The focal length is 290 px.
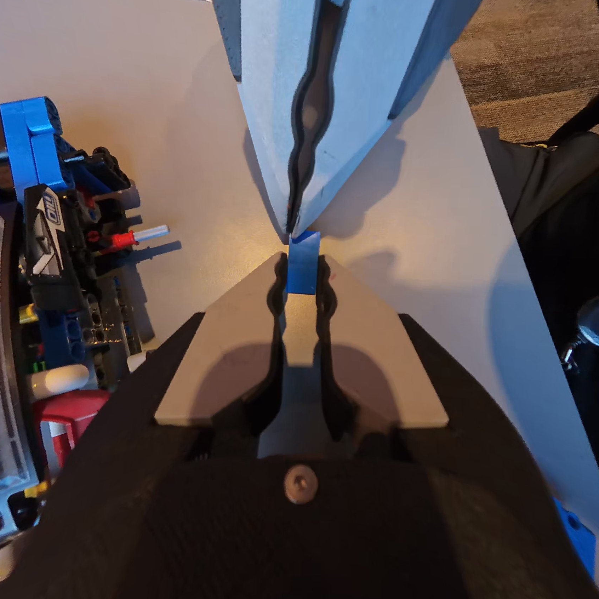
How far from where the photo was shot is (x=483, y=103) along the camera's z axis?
0.952 meters

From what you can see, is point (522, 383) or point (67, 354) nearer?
point (67, 354)

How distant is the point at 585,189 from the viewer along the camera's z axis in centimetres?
22.0

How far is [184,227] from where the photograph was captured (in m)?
0.154

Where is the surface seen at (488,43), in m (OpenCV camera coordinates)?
(0.684, -0.930, 0.978)

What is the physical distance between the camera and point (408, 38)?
0.087m

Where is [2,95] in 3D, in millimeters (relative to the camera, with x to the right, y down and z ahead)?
(-163, -113, 154)

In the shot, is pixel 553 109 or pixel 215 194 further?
pixel 553 109

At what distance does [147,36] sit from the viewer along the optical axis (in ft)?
0.535

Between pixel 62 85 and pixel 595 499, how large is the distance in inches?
14.36

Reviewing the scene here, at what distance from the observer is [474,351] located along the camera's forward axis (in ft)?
0.514

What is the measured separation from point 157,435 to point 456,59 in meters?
1.390

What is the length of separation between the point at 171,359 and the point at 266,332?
27 mm

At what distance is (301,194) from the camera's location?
4.85 inches

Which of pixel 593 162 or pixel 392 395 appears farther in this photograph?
pixel 593 162

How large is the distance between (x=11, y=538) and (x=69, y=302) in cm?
8.2

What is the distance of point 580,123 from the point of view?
1.388ft

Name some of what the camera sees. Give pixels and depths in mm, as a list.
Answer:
- table (111, 74): 159 mm
- car model (56, 258): 92 mm
